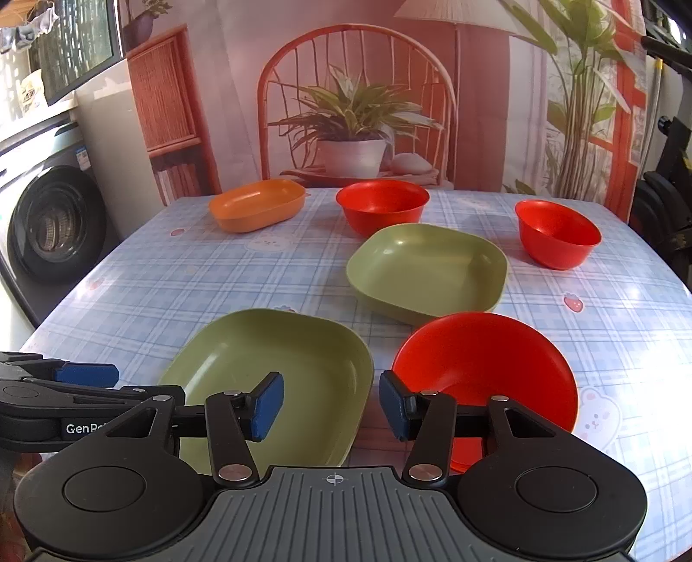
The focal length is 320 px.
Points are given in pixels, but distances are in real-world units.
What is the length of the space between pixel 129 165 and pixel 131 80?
0.680 meters

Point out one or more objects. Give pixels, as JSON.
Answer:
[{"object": "washing machine", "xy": [56, 225]}]

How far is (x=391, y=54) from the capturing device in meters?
0.472

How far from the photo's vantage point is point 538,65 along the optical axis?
1.339 feet

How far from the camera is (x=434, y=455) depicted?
0.201ft

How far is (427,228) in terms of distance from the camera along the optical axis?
34.9cm

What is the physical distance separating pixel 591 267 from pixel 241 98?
69.8 cm

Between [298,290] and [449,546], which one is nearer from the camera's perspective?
[449,546]

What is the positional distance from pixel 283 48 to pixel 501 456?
27.45 inches

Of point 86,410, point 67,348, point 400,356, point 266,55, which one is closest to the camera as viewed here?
point 86,410

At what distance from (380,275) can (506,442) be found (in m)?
0.271

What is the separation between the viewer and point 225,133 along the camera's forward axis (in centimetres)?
62.8

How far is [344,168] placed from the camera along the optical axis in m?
0.646

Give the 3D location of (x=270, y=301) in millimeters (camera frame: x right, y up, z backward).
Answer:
(-61, 0, -324)

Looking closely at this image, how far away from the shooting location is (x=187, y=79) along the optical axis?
0.540 meters

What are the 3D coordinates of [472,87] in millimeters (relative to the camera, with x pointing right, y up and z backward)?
(275, 417, -484)

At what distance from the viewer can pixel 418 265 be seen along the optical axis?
1.111 feet

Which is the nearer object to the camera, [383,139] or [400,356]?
[400,356]
